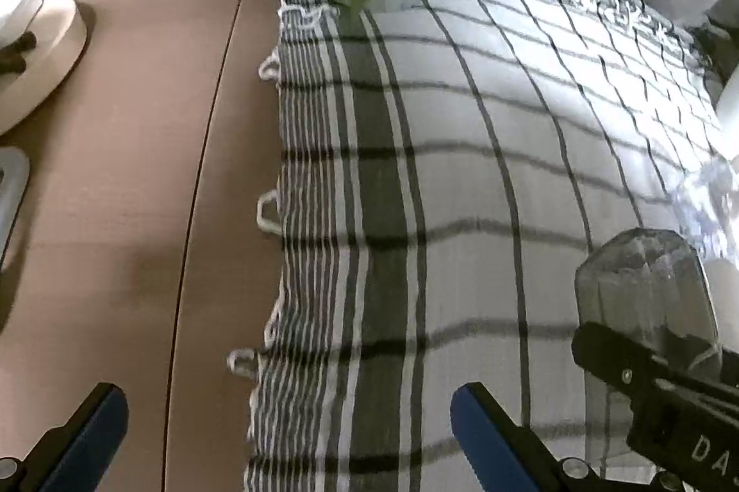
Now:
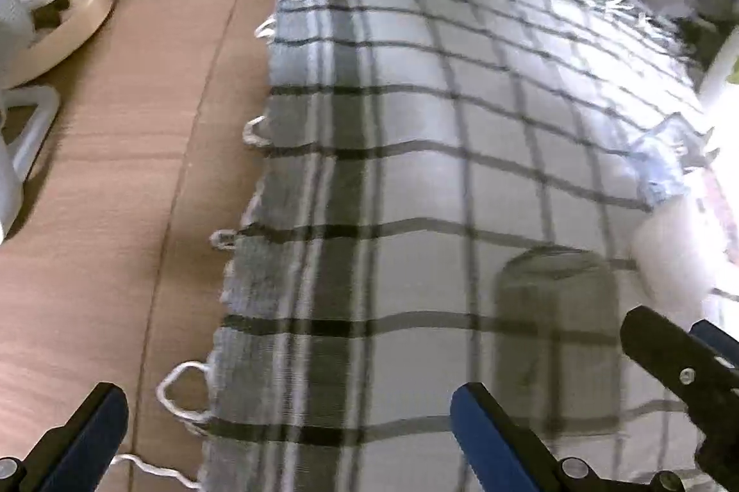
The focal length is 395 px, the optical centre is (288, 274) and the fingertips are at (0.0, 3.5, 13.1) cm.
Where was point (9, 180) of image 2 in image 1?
out of view
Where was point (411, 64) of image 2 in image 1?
[443, 109]
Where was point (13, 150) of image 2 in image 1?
out of view
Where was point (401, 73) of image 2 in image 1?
[433, 123]
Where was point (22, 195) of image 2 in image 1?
out of view
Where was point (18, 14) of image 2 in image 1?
out of view
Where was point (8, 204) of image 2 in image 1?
out of view
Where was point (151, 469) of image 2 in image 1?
out of view
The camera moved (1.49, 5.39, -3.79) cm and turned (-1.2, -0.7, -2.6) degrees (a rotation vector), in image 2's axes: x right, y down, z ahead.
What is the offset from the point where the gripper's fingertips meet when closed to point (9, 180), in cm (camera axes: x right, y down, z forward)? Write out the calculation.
Same point in image 1: out of view, so can't triangulate
Estimated depth ~ 19.1 cm
Right of the camera ~ -17.0 cm
Down from the camera ~ -5.7 cm
Offset = (right, down, depth) - fingertips = (-17.0, -5.7, 19.1) - (0.0, 3.5, 13.1) = (-17.0, -9.2, 6.0) cm
Would the fingertips close on that exact spot? no
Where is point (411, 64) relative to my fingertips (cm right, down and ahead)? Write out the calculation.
Same point in image 1: (443, 109)
Lens distortion: noticeable, but triangulation still works here
With the camera's turn undone = (443, 109) rotated by (1.2, 0.7, 2.6) degrees = (458, 106)
Parallax in x = 458 - 411 = 47 px
Pixels from centre = 458 - 288 = 170 px
Depth = (focal length * move right - pixels from centre * move ahead) / parallax = (395 * 1.49 - 170 * (-3.79)) / 47 = (588.55 - (-644.3)) / 47 = 1232.85 / 47 = 26.2 cm
Right of the camera ~ 9.5 cm
Down from the camera ~ -16.1 cm
Offset = (right, down, depth) - fingertips = (9.5, -16.1, 26.2) - (0.0, 3.5, 13.1) = (9.5, -19.6, 13.1) cm
Would the fingertips close on that exact spot? no
